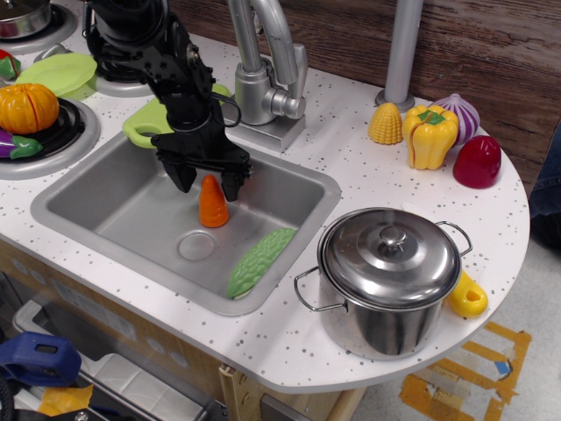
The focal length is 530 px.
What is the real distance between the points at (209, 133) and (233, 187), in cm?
6.0
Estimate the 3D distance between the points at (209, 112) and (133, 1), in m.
0.17
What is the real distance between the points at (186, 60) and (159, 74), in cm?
2.4
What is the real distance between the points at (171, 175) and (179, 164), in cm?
1.9
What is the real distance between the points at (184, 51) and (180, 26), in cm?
1.8
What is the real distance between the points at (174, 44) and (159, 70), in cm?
2.7
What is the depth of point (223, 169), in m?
0.52
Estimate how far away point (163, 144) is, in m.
0.52
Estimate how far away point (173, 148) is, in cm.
51.9
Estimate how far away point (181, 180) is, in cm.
55.5
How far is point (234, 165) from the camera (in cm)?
51.4
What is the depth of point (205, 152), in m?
0.50
